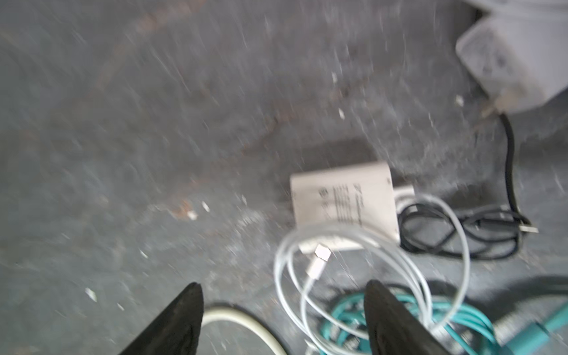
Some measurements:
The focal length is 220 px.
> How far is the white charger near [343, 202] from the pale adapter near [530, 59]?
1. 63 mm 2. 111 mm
2
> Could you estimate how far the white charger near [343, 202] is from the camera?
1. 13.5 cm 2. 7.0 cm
1
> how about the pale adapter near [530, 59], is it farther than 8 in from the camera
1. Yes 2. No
2
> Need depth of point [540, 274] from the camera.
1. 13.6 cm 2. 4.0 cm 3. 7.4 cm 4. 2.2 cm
1
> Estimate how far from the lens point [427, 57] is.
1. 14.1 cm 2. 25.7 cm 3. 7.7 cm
1
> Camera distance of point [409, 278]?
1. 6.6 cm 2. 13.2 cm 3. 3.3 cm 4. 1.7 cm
2
